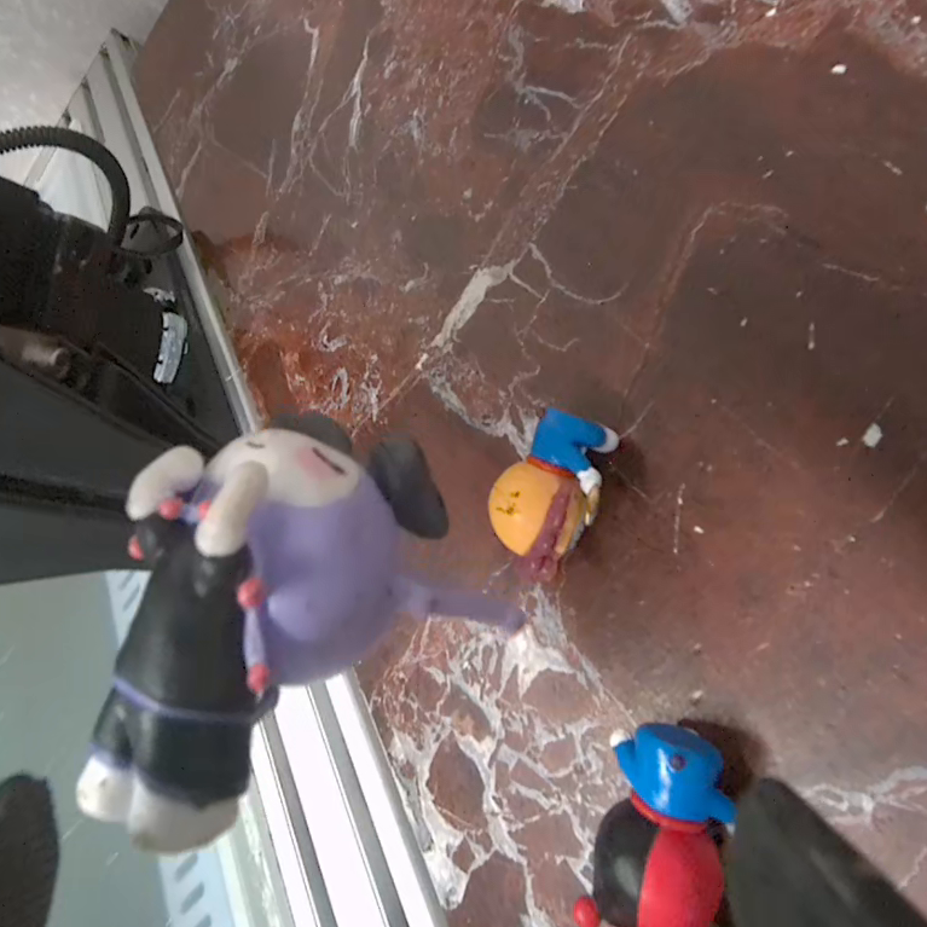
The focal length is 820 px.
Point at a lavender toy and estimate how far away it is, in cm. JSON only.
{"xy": [268, 529], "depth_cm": 10.6}
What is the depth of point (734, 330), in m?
0.232
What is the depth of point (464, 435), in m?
0.290
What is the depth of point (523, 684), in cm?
24.9
